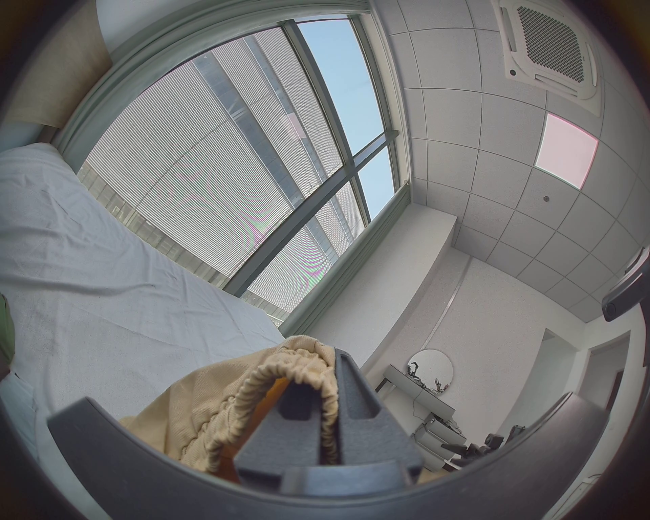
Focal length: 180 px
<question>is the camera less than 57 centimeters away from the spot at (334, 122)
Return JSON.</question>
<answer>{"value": false}</answer>
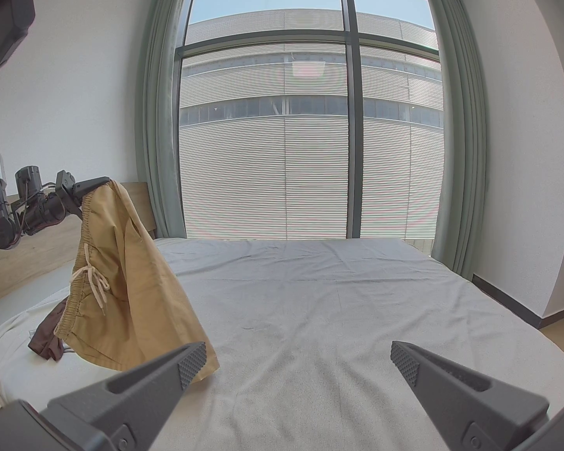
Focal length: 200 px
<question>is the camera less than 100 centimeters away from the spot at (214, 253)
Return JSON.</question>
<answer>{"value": false}</answer>
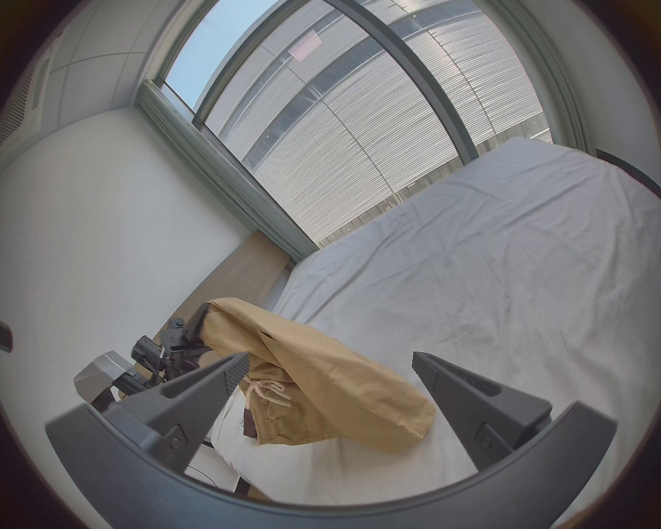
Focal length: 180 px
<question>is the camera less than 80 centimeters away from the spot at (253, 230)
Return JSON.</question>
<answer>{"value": false}</answer>
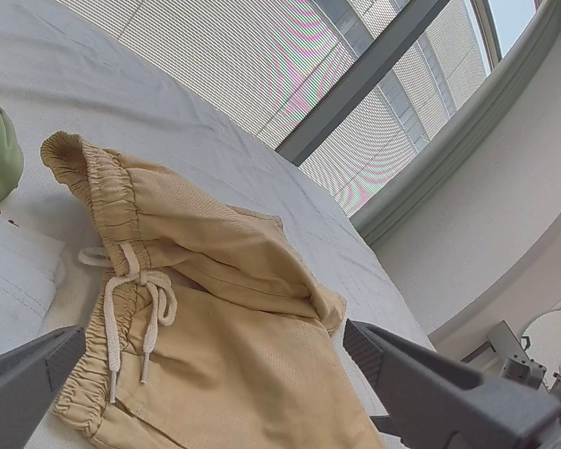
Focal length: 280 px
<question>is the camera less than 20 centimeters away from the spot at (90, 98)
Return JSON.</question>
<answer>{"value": false}</answer>
